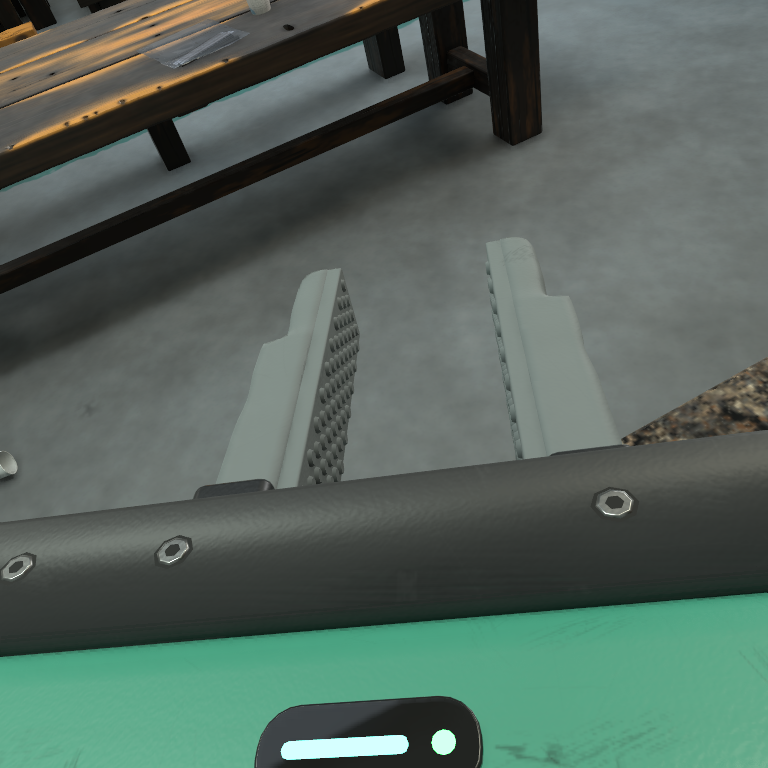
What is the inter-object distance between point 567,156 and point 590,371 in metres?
2.664

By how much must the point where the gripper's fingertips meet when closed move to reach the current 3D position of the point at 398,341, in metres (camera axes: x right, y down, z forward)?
(0.036, -0.107, 1.874)

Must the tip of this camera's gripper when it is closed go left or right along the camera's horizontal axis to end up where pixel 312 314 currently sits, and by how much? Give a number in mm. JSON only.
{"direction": "left", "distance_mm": 24}

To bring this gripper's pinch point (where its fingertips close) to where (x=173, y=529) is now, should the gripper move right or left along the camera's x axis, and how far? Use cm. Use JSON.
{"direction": "left", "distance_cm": 3.4}

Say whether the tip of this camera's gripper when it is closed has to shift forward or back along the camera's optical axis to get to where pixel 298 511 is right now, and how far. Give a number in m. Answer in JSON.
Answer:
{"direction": "back", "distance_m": 0.084}

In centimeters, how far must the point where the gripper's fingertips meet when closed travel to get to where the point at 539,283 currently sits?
3.6

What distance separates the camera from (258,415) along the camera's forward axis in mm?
118

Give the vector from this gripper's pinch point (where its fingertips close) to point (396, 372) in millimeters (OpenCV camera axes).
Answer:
(28, -11, 1785)

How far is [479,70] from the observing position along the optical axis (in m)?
2.692

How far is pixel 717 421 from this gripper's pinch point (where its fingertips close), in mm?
465

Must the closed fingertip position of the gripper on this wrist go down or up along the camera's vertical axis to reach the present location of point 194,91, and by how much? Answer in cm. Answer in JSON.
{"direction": "up", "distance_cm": 77.8}

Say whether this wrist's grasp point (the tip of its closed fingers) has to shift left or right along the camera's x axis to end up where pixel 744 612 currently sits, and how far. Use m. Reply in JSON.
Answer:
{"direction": "right", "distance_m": 0.023}

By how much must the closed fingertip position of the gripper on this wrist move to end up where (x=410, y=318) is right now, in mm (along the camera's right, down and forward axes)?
(75, -184, 1934)

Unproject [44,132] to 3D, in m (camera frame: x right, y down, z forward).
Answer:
(-0.888, -0.658, 1.739)

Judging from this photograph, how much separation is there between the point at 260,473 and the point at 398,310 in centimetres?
204.7

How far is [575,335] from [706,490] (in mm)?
52

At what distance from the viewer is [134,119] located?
5.910 feet

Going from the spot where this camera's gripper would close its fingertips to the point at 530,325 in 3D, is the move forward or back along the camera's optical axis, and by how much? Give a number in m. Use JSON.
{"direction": "back", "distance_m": 0.042}

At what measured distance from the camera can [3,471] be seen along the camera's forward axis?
1.952 metres

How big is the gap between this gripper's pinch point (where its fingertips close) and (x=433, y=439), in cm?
160.3
